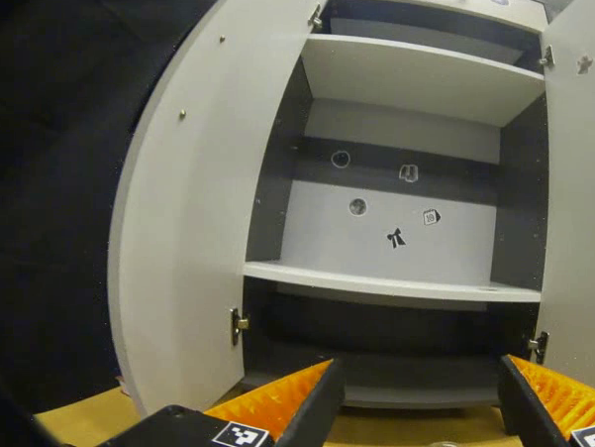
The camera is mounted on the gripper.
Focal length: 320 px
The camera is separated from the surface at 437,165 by 65 cm.
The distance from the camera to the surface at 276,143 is 55 cm.
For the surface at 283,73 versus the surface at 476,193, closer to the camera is the surface at 283,73.
